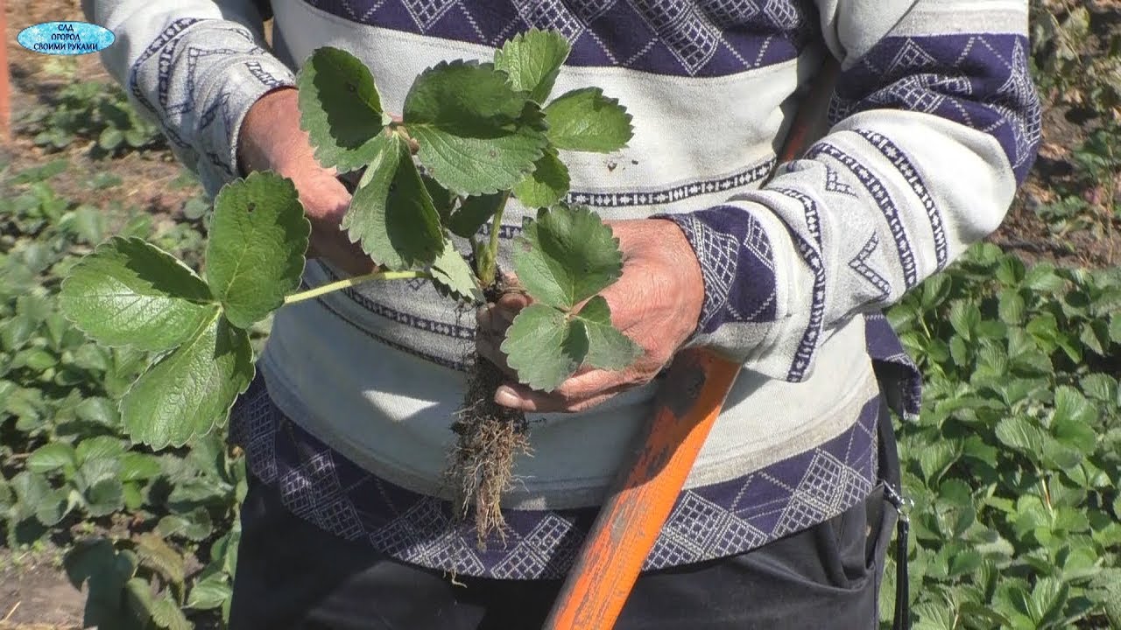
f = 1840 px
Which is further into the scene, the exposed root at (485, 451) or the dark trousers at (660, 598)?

The dark trousers.

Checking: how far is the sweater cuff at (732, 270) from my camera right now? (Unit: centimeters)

104.0 cm.

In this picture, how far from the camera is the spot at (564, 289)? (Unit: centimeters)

94.0 cm.

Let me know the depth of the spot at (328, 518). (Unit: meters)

1.235 m.

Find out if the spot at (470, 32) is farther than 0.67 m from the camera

Yes.

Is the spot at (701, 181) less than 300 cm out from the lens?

Yes.

